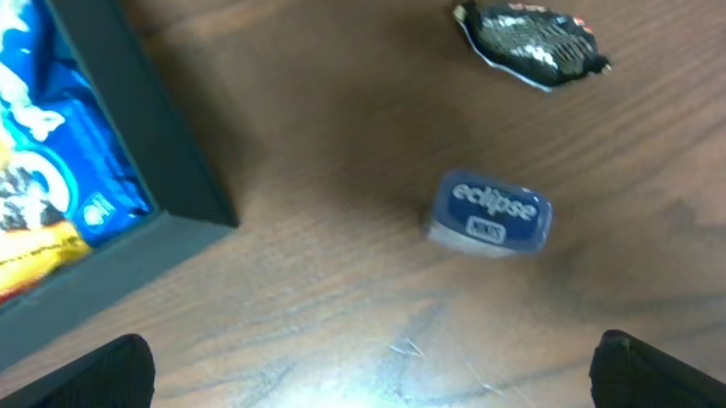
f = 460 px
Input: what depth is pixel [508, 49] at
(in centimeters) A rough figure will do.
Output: Around 23 cm.
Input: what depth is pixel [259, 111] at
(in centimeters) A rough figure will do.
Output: Around 25 cm.
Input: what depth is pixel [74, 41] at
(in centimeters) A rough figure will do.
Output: Around 18 cm.
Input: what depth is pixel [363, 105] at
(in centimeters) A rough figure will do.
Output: Around 25 cm.
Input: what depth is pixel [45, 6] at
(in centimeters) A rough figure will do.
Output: Around 19 cm.
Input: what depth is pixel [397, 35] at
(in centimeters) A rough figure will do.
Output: Around 25 cm.
